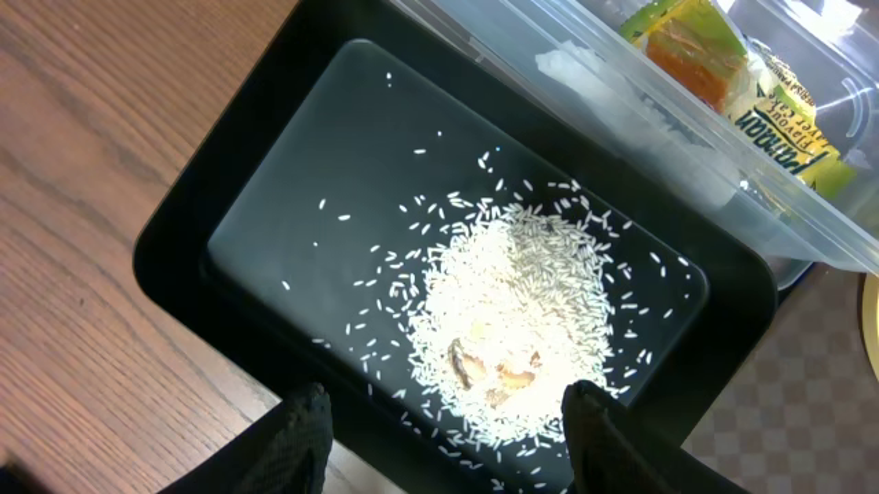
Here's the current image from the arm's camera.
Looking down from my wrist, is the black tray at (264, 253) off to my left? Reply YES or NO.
YES.

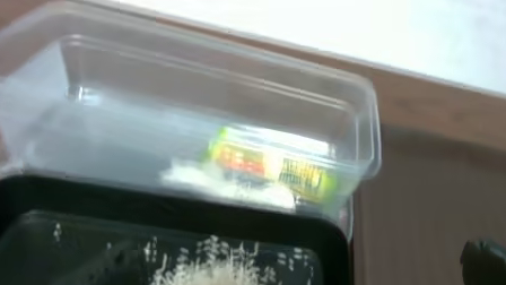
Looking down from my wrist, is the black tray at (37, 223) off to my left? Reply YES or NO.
YES.

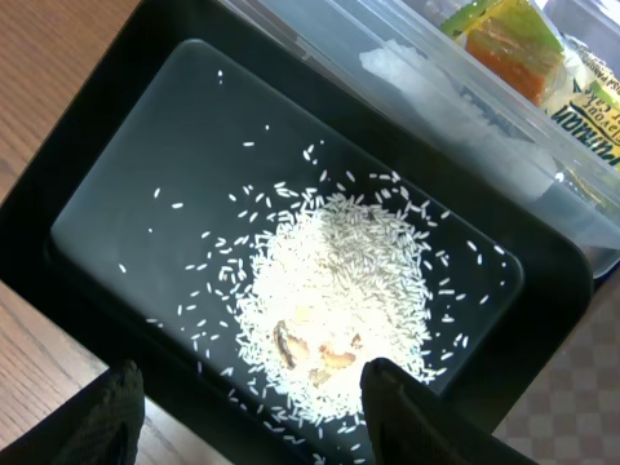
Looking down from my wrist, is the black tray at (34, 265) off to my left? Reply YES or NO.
YES.

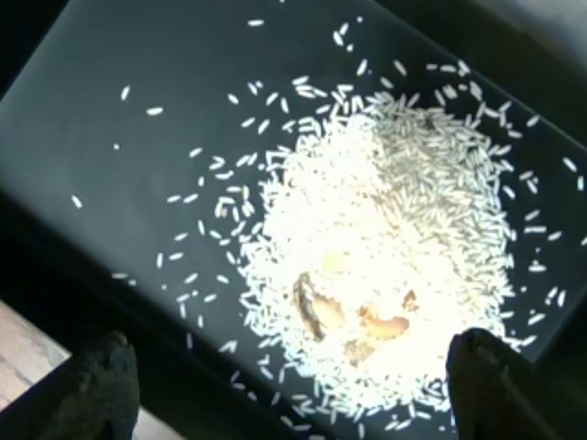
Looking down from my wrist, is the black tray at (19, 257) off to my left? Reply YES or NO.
YES.

